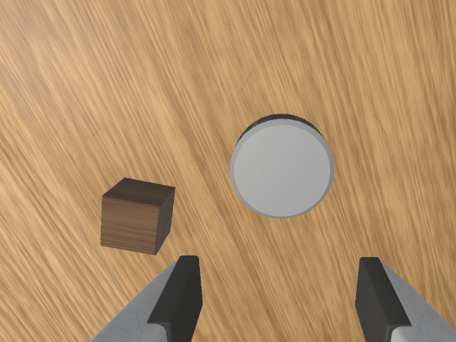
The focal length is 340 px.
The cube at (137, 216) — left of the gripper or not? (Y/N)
Y
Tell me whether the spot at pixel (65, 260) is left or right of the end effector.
I'm going with left.
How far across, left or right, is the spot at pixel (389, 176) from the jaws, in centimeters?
10.0 cm right, roughly.
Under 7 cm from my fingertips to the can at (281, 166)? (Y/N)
N
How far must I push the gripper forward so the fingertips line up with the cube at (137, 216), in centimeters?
14.9 cm from the fingertips.
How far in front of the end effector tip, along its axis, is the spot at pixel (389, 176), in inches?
Looks like 7.8 in.
